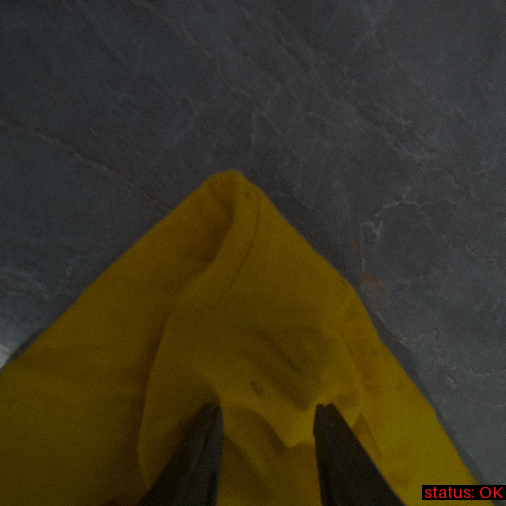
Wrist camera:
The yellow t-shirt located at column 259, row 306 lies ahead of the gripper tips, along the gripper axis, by 0.3 inches.
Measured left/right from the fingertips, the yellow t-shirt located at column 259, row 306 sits 0.1 inches to the left.
